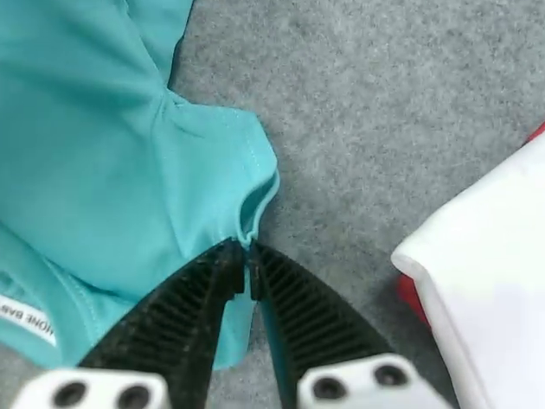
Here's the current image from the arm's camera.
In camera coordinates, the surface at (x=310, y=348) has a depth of 8.9 centimeters.
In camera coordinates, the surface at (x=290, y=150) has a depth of 19.8 centimeters.
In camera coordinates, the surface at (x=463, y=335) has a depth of 15.1 centimeters.
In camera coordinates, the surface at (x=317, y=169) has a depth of 20.0 centimeters.
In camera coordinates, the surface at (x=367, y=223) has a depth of 20.4 centimeters.
